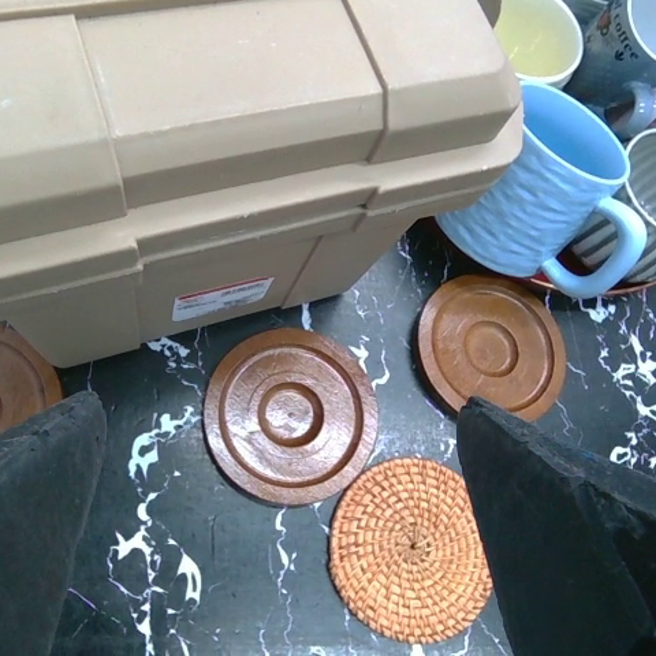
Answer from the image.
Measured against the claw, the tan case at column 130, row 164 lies left.
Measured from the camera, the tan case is 17.4 centimeters away.
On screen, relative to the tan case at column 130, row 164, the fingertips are lower.
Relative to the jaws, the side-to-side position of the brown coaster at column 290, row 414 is 0.3 centimeters right.
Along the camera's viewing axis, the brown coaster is 36.9 centimeters out.
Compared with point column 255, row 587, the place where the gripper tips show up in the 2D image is higher.
